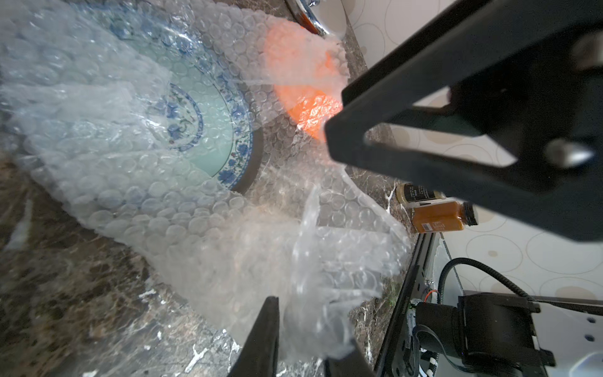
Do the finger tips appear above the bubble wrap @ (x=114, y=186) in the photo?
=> no
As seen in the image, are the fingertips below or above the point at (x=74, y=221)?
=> below
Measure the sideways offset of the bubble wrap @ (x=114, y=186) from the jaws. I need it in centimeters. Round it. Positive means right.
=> -10
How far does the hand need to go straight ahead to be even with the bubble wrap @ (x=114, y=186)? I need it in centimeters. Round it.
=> 4
